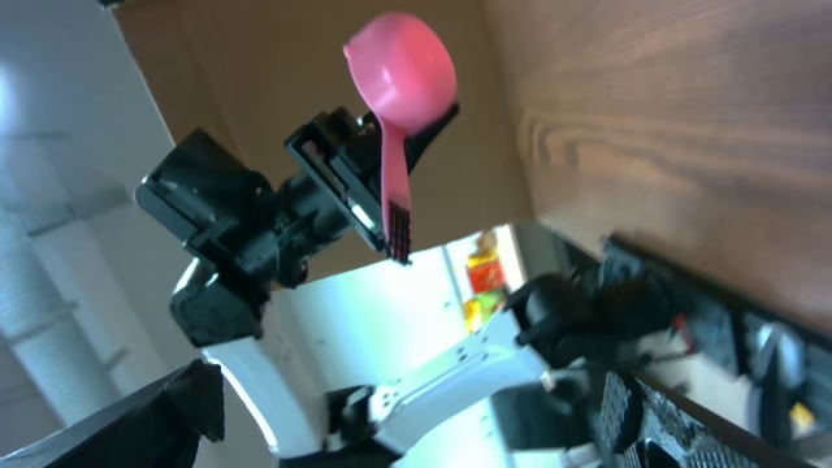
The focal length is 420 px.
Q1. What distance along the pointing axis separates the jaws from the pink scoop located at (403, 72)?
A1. 183 millimetres.

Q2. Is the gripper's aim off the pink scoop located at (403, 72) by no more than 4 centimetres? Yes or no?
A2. No.

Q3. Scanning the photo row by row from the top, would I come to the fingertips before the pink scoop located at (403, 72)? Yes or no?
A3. No.

